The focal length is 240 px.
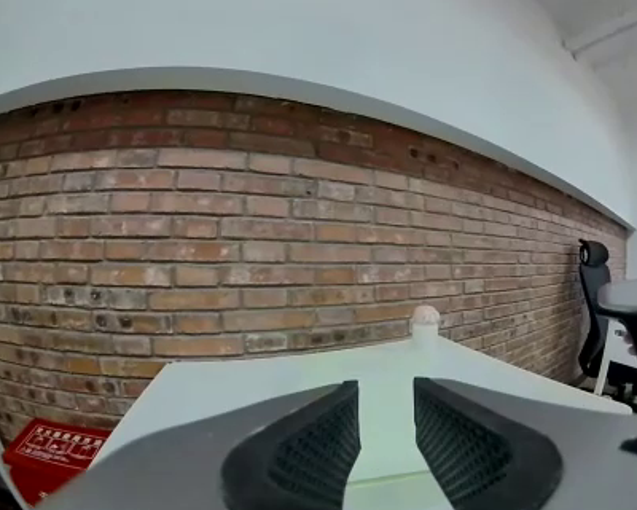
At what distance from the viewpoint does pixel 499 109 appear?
0.636 meters

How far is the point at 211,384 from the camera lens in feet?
1.555

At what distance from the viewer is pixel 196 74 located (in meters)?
0.487

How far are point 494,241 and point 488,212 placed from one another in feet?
0.402

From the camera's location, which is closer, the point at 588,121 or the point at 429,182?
the point at 429,182

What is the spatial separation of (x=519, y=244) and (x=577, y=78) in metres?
1.633

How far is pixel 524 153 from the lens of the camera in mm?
662

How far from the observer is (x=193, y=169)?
0.595 m

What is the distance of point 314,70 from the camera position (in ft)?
1.671

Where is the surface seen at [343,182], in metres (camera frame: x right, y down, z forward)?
(0.065, -0.208, 0.670)

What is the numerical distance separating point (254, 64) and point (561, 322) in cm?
181.4

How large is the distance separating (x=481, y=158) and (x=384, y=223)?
1.804 ft

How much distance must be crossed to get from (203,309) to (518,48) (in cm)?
169.3

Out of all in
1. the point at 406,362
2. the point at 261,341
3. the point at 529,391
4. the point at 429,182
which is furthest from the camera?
the point at 429,182

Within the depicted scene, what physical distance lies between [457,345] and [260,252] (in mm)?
611

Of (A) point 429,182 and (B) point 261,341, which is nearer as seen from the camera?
(B) point 261,341

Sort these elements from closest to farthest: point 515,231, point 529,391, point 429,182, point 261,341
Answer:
point 529,391 → point 261,341 → point 429,182 → point 515,231

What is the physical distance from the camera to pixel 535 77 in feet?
2.332

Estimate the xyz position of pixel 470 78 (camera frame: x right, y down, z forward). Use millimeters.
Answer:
(490, -631, 609)

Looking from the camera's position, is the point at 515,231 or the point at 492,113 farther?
the point at 515,231

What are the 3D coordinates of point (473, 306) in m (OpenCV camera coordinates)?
(0.570, 0.200, 0.758)

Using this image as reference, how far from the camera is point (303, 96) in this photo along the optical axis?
1.877 feet

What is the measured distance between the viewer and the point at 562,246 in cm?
91.3
